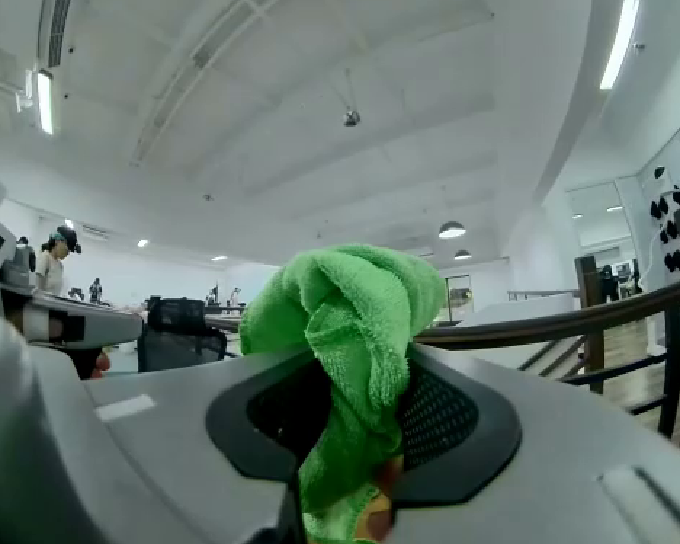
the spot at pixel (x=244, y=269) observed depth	236 in
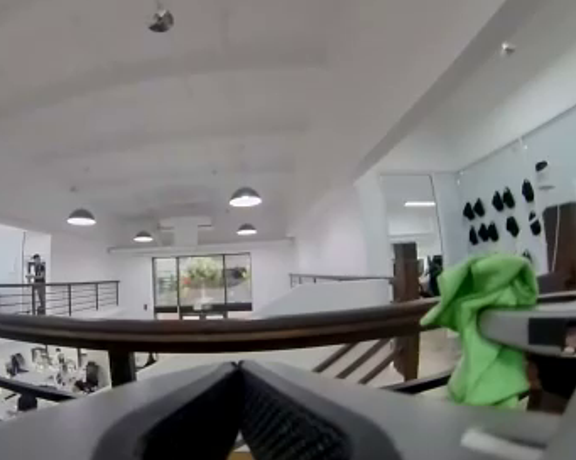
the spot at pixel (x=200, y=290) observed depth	224 in
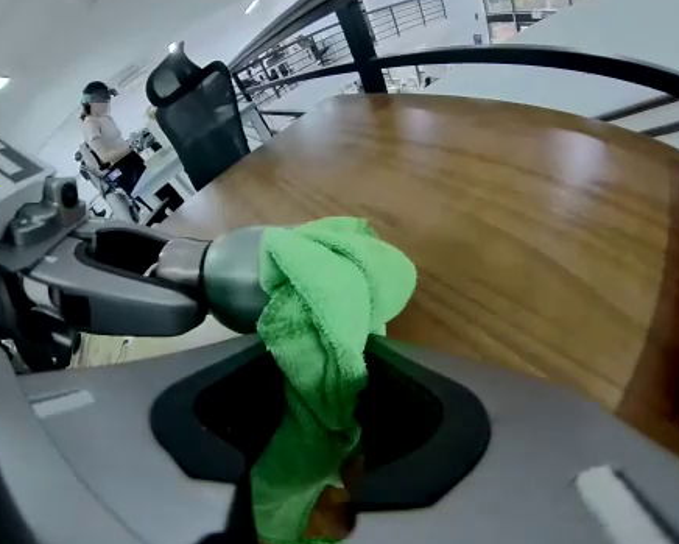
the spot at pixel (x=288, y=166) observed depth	14 in
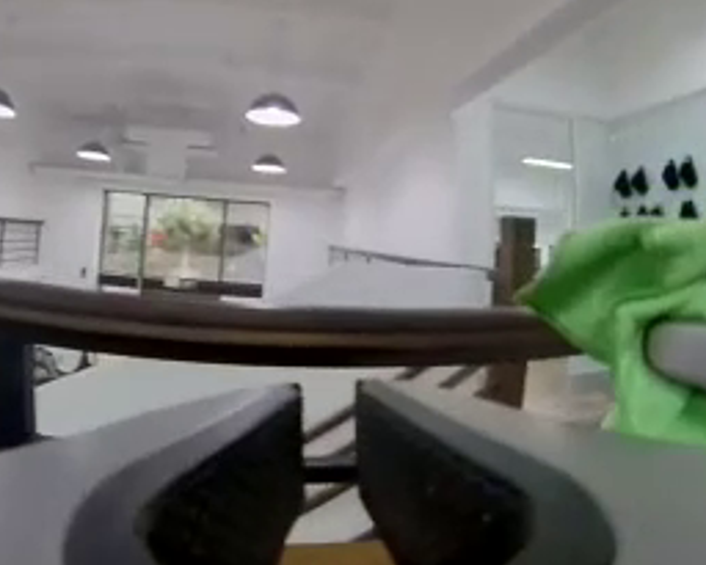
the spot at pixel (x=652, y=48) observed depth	105 in
